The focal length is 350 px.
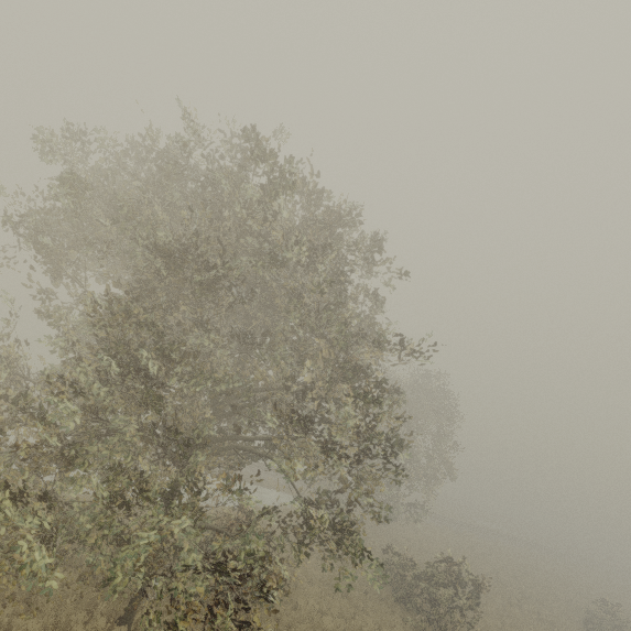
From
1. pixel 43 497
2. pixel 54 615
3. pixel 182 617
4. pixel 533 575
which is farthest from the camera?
pixel 533 575

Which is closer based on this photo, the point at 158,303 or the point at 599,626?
the point at 158,303

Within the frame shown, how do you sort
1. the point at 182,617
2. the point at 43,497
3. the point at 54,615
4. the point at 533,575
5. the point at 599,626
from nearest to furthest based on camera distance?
the point at 43,497
the point at 182,617
the point at 54,615
the point at 599,626
the point at 533,575

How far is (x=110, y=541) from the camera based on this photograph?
10169mm

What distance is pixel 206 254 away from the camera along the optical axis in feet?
30.1

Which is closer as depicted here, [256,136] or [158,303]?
[256,136]

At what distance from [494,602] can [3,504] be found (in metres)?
28.8

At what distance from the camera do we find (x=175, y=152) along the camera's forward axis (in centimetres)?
1179

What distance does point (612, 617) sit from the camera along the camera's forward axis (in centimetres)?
2355

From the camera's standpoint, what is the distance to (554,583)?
34.8m

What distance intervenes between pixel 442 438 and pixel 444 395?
3.09m

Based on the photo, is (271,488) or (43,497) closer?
(43,497)

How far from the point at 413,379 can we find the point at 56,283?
23179 millimetres

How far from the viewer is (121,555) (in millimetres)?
7187

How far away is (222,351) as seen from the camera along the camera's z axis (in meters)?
11.5
